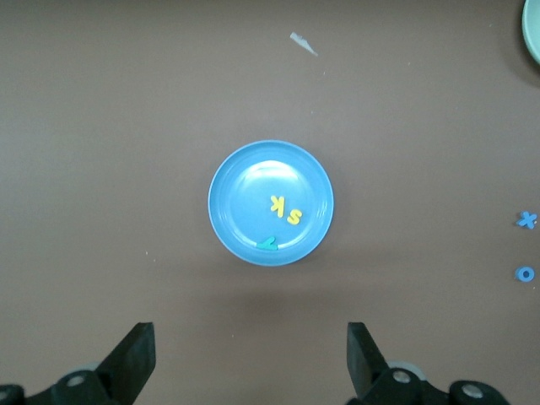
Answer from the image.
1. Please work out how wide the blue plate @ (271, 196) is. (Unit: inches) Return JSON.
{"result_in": 7.7}
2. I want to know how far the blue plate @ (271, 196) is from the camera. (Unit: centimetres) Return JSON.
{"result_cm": 52.9}
